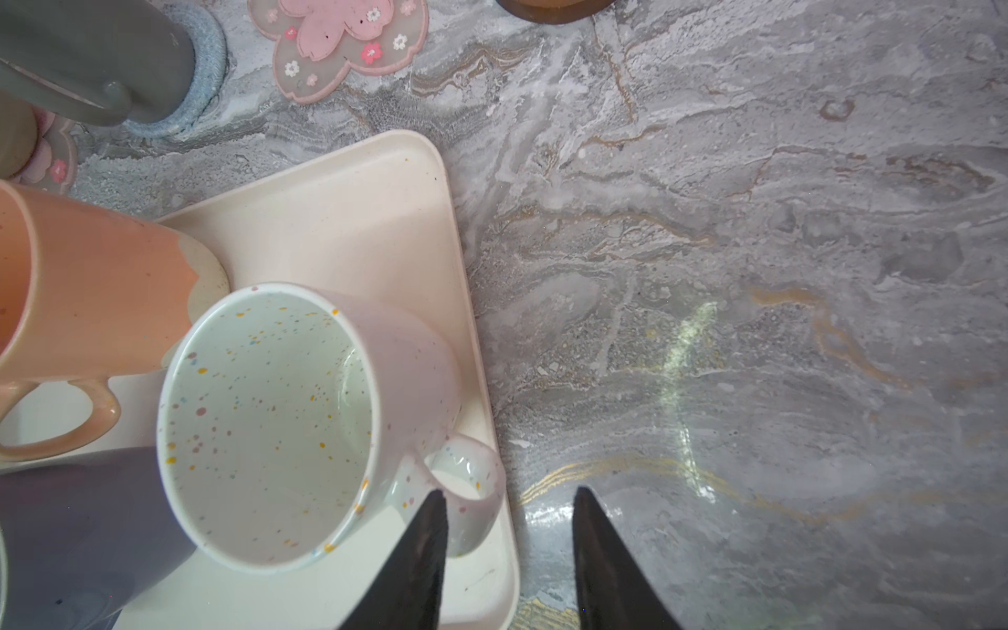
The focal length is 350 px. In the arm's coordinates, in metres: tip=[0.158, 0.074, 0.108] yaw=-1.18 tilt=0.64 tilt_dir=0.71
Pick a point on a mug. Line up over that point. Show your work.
Mug: at (310, 408)
Going straight down, the gripper lands at: (546, 433)
Offset right in the picture ≈ -0.119 m
Offset up in the picture ≈ 0.015 m
Picture right, in the arm's axes = (cos(yaw), sin(yaw)) = (cos(-1.18), sin(-1.18)) = (0.381, -0.925)
Picture up, in the arm's axes = (-sin(yaw), cos(yaw)) = (0.925, 0.381)
Move = offset right · picture right + offset up · picture up = -0.119 · (0.381, -0.925) + 0.015 · (0.925, 0.381) = (-0.031, 0.116) m
Target = tip + move = (0.158, 0.074) + (-0.031, 0.116) = (0.127, 0.190) m
Length of the move = √((-0.031)² + 0.116²) = 0.120 m
Already lined up (within 0.02 m)? 0.120 ≥ 0.02, so no
